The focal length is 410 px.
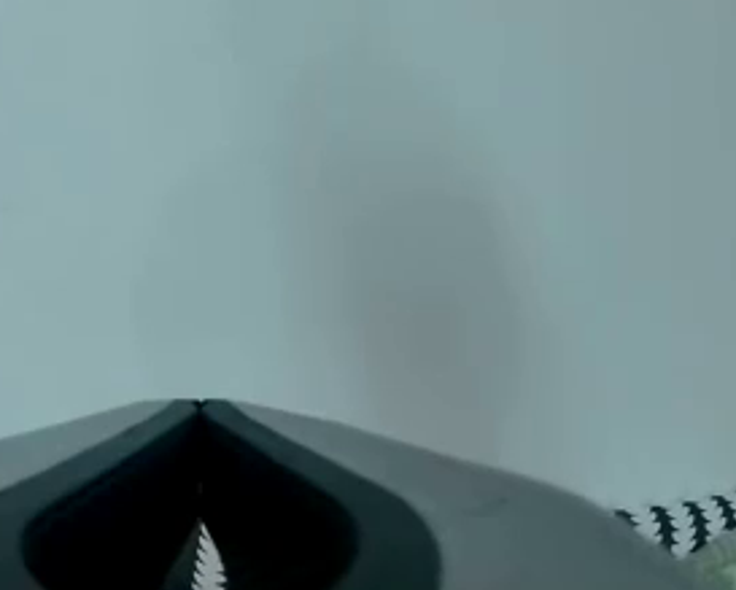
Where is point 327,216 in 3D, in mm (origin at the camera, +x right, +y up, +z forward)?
(-48, 98, 518)

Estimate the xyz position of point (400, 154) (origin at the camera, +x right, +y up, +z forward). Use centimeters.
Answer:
(4.7, 17.1, 51.0)

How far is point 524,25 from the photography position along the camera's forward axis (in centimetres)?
48.8

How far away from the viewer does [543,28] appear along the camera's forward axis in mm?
490

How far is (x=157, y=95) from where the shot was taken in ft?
1.542

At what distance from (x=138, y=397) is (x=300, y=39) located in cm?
56.9

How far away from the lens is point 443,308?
546 mm

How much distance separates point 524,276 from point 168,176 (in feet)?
1.593

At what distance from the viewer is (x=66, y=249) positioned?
49.9 cm

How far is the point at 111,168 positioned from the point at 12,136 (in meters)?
0.223

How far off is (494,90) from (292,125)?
0.868ft

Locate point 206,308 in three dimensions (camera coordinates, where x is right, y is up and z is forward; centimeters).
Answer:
(-21.3, -2.4, 53.0)

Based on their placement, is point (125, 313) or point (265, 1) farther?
point (125, 313)

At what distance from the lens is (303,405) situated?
0.559 meters

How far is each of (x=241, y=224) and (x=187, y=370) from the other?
22.3 centimetres

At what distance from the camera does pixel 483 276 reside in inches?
21.35

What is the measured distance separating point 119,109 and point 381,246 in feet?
1.384

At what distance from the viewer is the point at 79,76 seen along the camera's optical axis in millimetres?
451

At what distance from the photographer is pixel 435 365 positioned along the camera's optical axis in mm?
558
